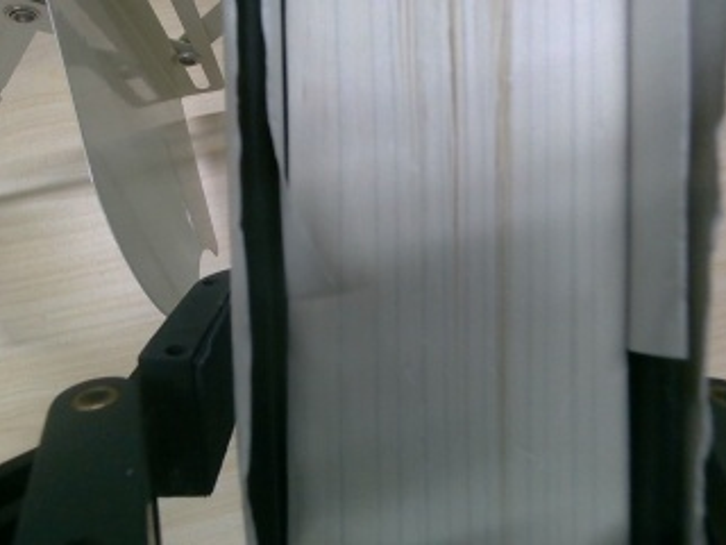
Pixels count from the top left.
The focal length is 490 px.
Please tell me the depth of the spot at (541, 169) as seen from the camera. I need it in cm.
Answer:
Looks like 6.8 cm.
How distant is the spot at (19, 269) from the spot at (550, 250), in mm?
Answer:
~252 mm
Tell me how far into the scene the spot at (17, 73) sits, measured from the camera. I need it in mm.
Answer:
It's roughly 233 mm from the lens.
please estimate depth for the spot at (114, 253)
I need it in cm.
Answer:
I'd estimate 23.8 cm.
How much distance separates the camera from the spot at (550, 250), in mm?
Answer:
Its depth is about 69 mm.
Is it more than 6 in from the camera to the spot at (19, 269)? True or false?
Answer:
true
